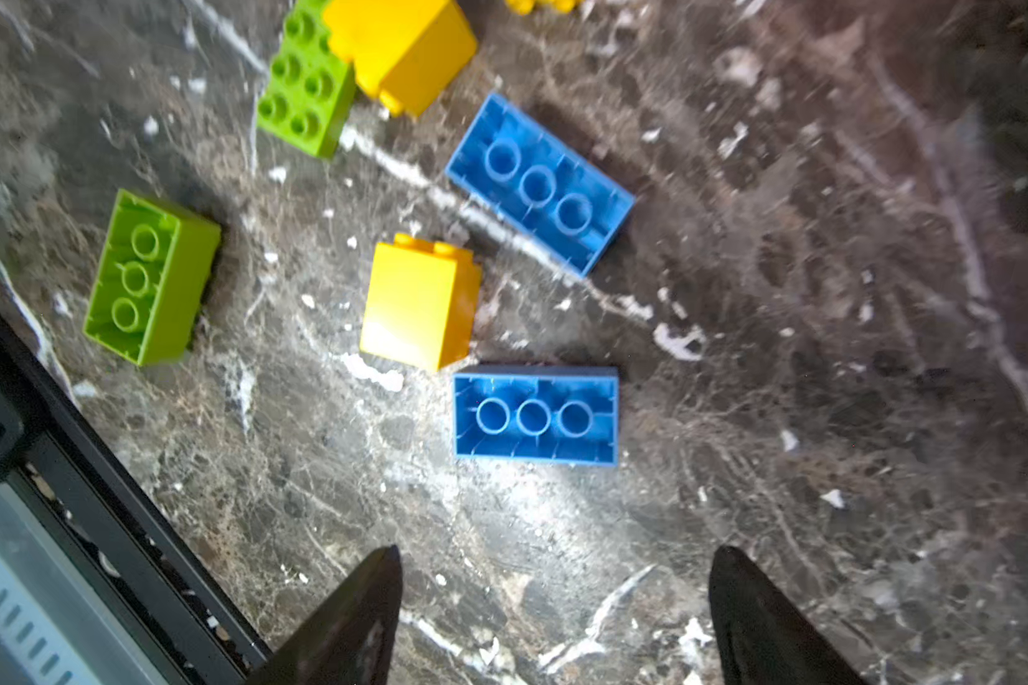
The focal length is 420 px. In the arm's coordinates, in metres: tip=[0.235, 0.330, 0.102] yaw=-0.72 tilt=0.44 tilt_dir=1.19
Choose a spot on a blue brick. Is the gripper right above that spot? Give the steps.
Blue brick: at (536, 415)
Spot straight below the gripper: (574, 464)
Error right in the image ≈ -0.016 m
Error up in the image ≈ 0.015 m
Image right, in the arm's axes = (cos(yaw), sin(yaw)) = (cos(-0.72), sin(-0.72)) = (0.752, -0.659)
Image up, in the arm's axes = (-sin(yaw), cos(yaw)) = (0.659, 0.752)
Move = error right * image right + error up * image up = -0.016 * (0.752, -0.659) + 0.015 * (0.659, 0.752) = (-0.002, 0.022) m
Target = tip + move = (0.235, 0.330) + (-0.002, 0.022) = (0.233, 0.352) m
Distance to move = sqrt((-0.002)^2 + 0.022^2) = 0.022 m
Lined up (within 0.02 m)? 0.022 >= 0.02, so no
